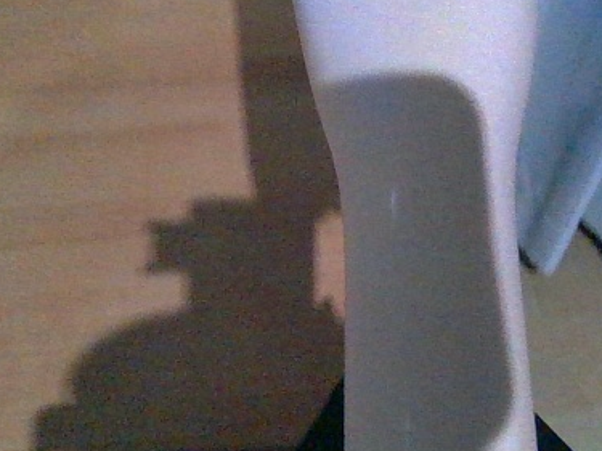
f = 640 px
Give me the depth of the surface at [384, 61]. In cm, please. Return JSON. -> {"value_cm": 8.8}
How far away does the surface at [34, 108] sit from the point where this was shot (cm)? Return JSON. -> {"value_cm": 35.4}
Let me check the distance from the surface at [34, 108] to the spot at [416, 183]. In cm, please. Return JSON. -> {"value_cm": 31.8}
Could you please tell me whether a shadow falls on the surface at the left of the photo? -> Yes, a dark shadow falls across that surface.
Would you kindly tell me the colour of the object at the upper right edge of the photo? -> Light blue.
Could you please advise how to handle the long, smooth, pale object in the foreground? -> Hold it gently by its sides.
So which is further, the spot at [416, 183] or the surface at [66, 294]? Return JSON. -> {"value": "surface at [66, 294]"}
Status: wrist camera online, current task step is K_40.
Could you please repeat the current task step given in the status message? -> K_40
